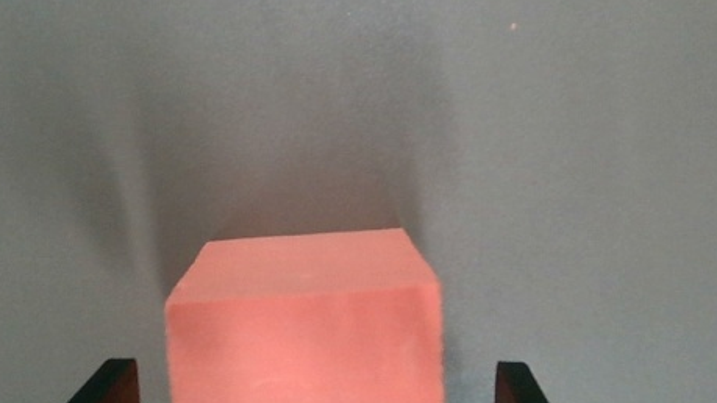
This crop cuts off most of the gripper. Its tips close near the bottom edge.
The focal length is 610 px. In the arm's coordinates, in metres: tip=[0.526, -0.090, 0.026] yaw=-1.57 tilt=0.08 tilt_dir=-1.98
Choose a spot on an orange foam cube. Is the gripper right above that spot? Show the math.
Orange foam cube: pixel (306, 386)
Going straight down, the gripper lands at: (316, 396)
Gap right in the picture ~ -0.002 m
Gap up in the picture ~ 0.016 m
Picture right, in the arm's axes = (cos(yaw), sin(yaw)) = (cos(-1.57), sin(-1.57)) = (0.001, -1.000)
Picture up, in the arm's axes = (-sin(yaw), cos(yaw)) = (1.000, 0.001)
Move = gap right * picture right + gap up * picture up = -0.002 * (0.001, -1.000) + 0.016 * (1.000, 0.001) = (0.016, 0.002) m
Target = tip + move = (0.526, -0.090) + (0.016, 0.002) = (0.542, -0.088) m
Length of the move = sqrt(0.016**2 + 0.002**2) = 0.016 m
Lined up (within 0.02 m)? 0.016 < 0.02, so yes
